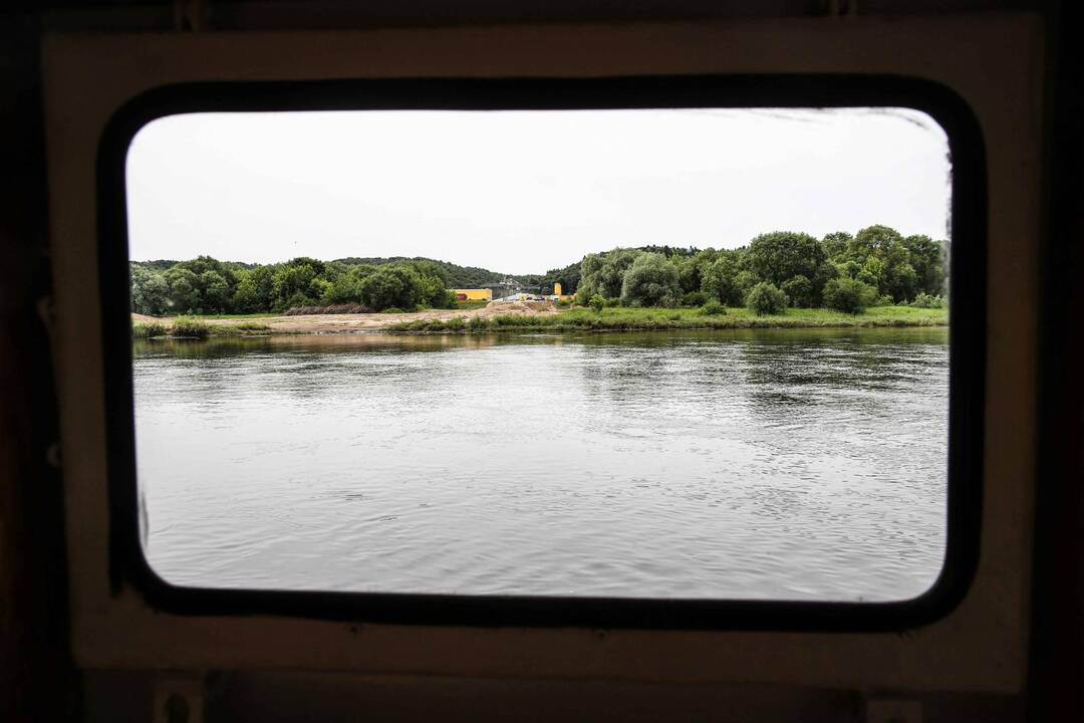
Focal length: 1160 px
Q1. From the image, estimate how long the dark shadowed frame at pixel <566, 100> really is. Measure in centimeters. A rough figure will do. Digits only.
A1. 80

